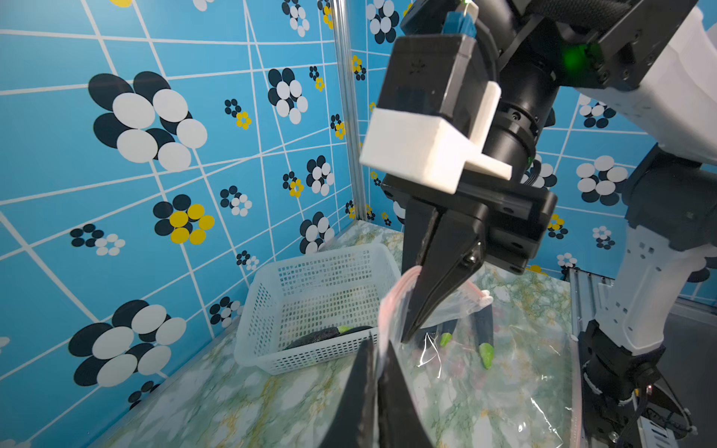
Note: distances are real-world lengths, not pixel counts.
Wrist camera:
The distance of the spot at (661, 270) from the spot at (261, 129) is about 77.5 cm.
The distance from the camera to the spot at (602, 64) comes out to 15.2 cm.
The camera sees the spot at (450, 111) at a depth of 8.4 cm.
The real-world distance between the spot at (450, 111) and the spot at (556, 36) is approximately 13.6 cm.
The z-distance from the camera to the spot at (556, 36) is 15.7 cm.
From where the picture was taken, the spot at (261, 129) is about 65.0 cm away.
